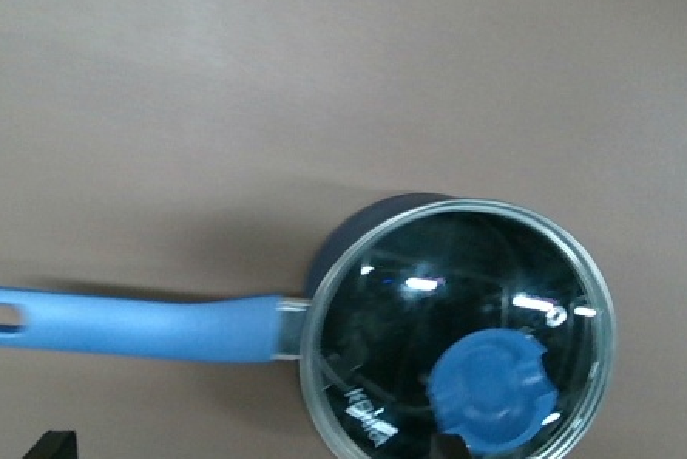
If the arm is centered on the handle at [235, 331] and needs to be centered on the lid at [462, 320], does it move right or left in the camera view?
right
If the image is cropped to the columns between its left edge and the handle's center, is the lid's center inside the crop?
no
